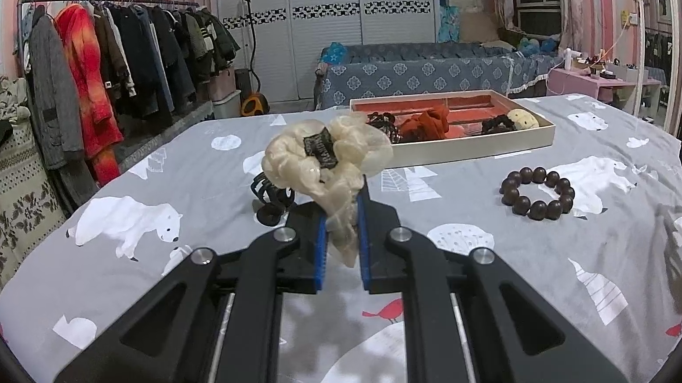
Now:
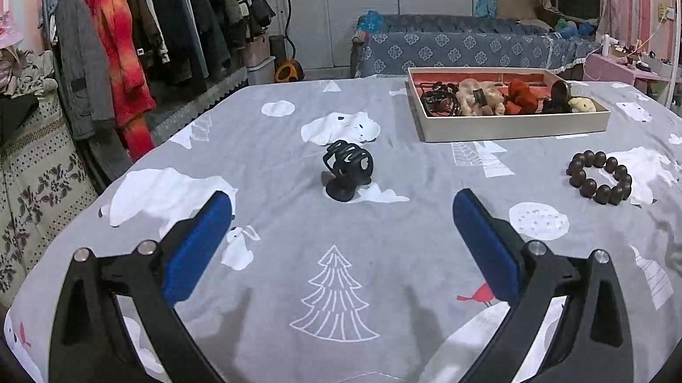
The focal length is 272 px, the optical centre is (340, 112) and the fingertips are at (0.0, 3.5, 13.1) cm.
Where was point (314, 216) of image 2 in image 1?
[243, 238]
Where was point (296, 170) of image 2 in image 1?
[233, 199]
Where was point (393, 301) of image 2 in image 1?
[300, 313]
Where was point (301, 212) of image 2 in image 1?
[232, 235]
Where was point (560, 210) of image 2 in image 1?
[487, 229]
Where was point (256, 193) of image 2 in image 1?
[197, 219]
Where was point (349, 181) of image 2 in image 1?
[275, 208]
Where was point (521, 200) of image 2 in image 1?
[443, 221]
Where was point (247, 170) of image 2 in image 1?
[191, 199]
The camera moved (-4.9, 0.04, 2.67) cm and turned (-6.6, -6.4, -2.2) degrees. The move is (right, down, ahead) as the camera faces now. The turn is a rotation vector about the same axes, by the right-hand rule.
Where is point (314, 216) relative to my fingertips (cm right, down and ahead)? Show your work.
Same point in image 1: (243, 238)
Lens distortion: too large to triangulate
Depth by eye ~ 22.7 cm
Right of the camera ~ -2.2 cm
Down from the camera ~ 9.2 cm
Offset = (right, down, depth) - fingertips = (-2.2, 9.2, 22.7) - (0.0, 3.5, 13.1) = (-2.2, 5.7, 9.6) cm
Between the fingers? no
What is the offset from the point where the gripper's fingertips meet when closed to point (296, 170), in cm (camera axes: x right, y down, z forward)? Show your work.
Same point in image 1: (233, 199)
Lens distortion: too large to triangulate
Depth by eye ~ 29.2 cm
Right of the camera ~ -4.8 cm
Down from the camera ~ 6.5 cm
Offset = (right, down, depth) - fingertips = (-4.8, 6.5, 29.2) - (0.0, 3.5, 13.1) = (-4.8, 3.0, 16.1) cm
Between the fingers? no
